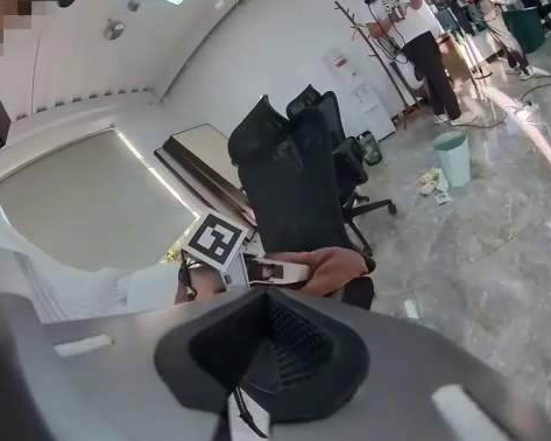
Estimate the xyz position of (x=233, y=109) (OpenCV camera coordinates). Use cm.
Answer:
(-66.1, -174.5, 241.0)

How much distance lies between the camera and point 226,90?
2.239m

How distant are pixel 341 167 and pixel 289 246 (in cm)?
55.4

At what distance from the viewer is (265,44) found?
1.741m

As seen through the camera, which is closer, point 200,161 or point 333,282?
point 333,282

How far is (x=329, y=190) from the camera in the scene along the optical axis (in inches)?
21.30

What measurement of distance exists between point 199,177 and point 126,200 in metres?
0.990

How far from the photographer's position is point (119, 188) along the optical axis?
66.68 inches

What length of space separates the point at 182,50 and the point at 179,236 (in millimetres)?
2821

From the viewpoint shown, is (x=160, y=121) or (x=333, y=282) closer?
(x=333, y=282)

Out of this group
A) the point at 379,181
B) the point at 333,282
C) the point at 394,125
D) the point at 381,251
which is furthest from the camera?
the point at 394,125

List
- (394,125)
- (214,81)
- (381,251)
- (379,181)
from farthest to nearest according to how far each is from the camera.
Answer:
(214,81)
(394,125)
(379,181)
(381,251)

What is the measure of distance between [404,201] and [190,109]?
3298 mm

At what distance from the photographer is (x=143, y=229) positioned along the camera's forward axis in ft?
5.964

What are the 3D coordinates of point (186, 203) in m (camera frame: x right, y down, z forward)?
(-1.271, -0.226, 2.357)

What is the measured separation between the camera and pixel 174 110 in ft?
8.358

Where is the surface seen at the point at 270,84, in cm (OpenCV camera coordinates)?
(-5.7, -192.5, 208.6)

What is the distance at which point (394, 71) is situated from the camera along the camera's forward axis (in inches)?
61.19

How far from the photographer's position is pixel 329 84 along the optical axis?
75.06 inches

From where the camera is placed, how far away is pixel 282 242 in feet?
2.415

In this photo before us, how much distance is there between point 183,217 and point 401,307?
249.7cm

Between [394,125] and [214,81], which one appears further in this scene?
[214,81]

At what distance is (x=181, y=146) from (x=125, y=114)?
1.150 meters
